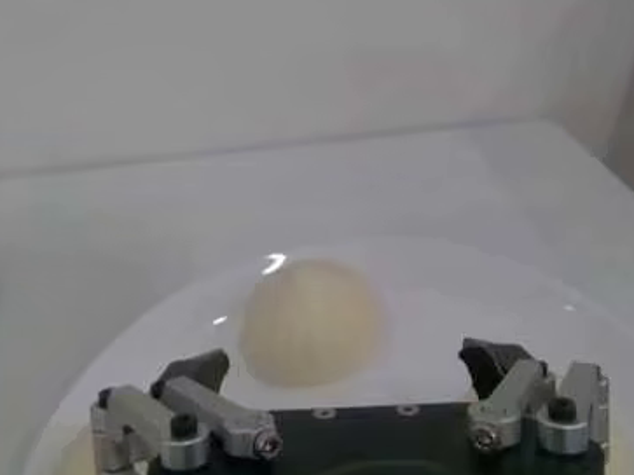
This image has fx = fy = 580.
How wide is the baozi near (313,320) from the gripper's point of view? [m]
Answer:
Approx. 0.087 meters
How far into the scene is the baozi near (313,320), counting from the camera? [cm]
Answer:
Approx. 34.1 centimeters
